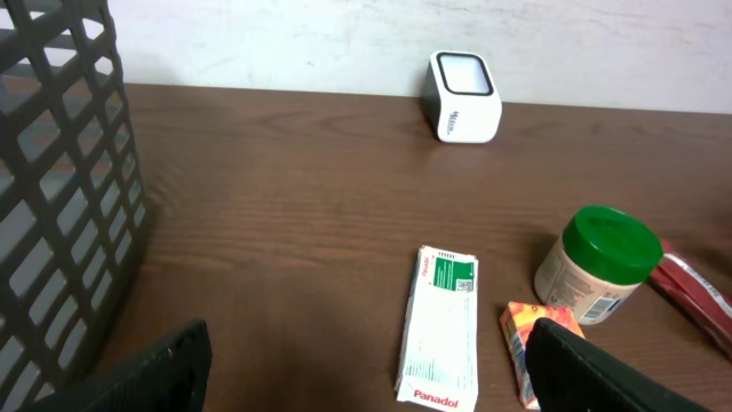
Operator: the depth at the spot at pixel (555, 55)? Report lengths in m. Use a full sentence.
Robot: Seen from the camera, the spot at pixel (555, 55) lies at a depth of 0.609 m.
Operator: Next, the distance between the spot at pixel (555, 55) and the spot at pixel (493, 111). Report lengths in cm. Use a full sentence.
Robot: The distance separating the spot at pixel (555, 55) and the spot at pixel (493, 111) is roughly 21.6 cm.
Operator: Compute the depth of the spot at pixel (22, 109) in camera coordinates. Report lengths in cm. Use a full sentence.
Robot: The distance from the camera to the spot at pixel (22, 109) is 14.9 cm.
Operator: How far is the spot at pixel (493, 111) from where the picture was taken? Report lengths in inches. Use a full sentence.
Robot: The distance between the lens and the spot at pixel (493, 111) is 19.6 in.
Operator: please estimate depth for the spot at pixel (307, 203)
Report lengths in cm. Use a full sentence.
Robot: The spot at pixel (307, 203) is at a depth of 39.9 cm.
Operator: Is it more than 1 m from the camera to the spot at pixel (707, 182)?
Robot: nope
